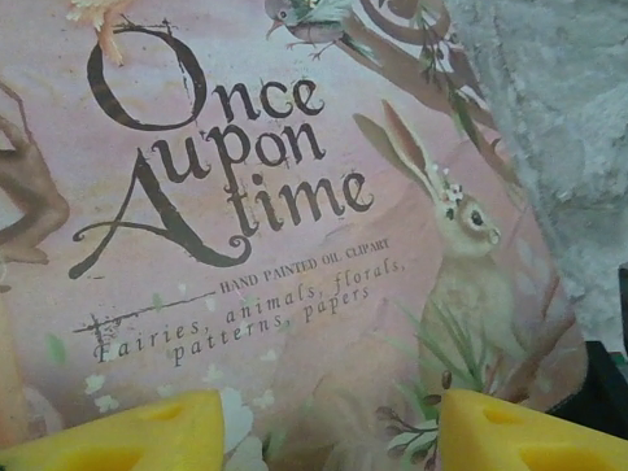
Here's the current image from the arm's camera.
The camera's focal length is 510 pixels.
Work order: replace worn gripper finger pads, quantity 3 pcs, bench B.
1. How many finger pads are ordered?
3 pcs
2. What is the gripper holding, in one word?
Nothing
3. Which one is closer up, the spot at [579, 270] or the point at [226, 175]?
The point at [226, 175]
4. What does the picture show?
Two yellow gripper fingers in front of a pink printed surface reading "Once upon A time", illustrated with a rabbit, a bird and plants.
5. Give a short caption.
Fairy-tale clipart print before yellow gripper
